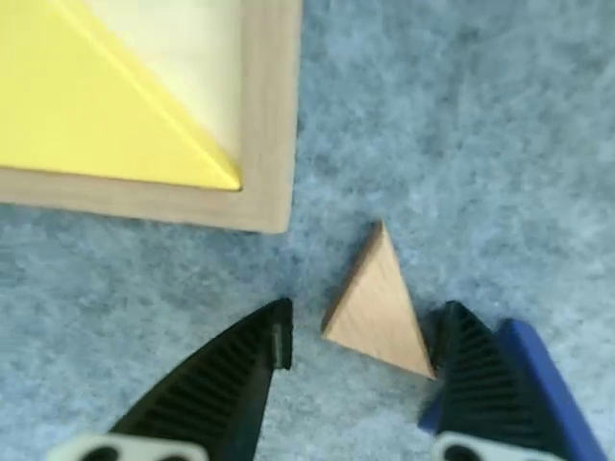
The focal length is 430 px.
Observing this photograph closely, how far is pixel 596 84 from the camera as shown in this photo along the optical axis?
0.085 metres

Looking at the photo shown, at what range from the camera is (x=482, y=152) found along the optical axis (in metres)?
0.093

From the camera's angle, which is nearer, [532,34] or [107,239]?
[532,34]

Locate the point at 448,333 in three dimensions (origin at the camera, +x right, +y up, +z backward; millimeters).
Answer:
(31, -24, -103)

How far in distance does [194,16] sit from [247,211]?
40 mm

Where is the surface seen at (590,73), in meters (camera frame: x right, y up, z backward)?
(0.053, 0.031, -0.084)

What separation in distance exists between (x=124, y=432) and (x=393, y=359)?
2.54 inches

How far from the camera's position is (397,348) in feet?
0.364

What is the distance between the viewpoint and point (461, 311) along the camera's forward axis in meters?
0.109

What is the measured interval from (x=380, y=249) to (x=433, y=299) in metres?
0.025

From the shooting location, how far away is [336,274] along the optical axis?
0.363 feet

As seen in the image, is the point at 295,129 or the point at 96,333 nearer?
the point at 295,129

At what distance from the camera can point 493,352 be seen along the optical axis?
0.097 m

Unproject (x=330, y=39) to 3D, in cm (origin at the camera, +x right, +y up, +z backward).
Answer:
(0.2, 3.7, -8.5)

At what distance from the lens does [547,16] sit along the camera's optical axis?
0.263 ft

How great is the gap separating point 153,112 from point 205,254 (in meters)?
0.038

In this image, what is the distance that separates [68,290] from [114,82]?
64mm

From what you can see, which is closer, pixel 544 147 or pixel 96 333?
pixel 544 147

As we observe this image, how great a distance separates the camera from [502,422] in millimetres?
82

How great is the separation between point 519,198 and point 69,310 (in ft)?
0.401

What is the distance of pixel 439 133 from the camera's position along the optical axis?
0.302 feet
